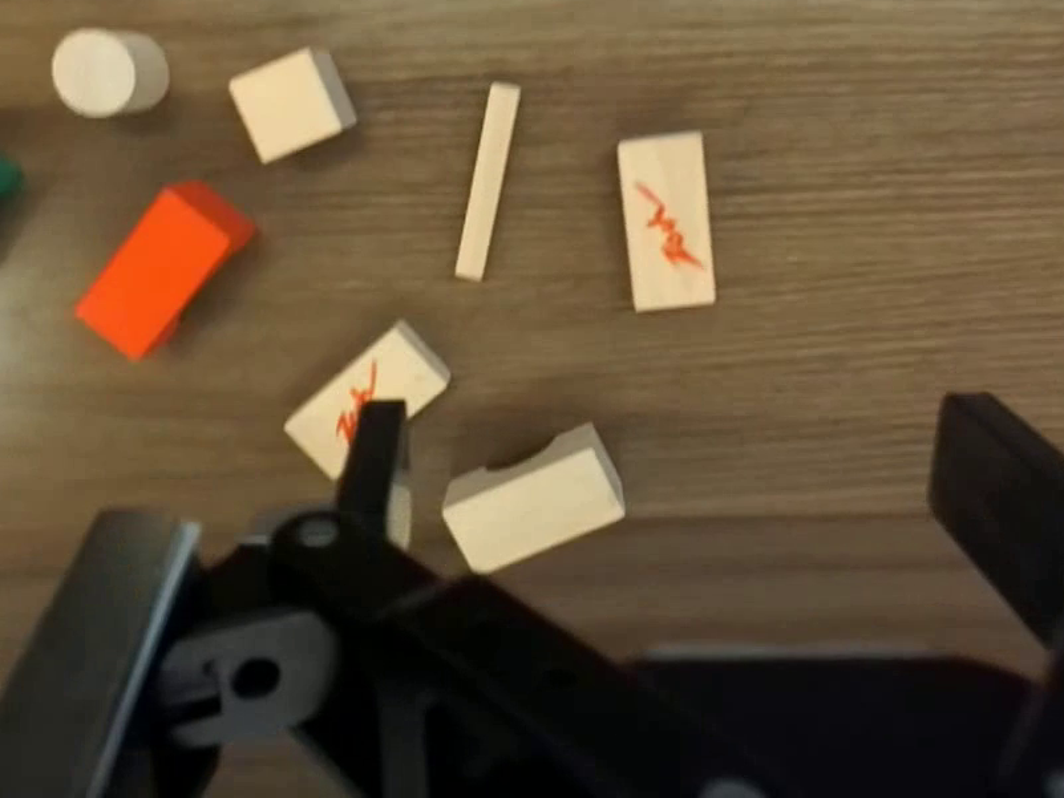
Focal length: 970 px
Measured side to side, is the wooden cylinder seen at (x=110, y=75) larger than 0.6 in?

yes

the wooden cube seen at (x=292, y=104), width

1.4 in

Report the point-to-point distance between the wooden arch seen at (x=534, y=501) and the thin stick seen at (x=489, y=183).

4.5 in

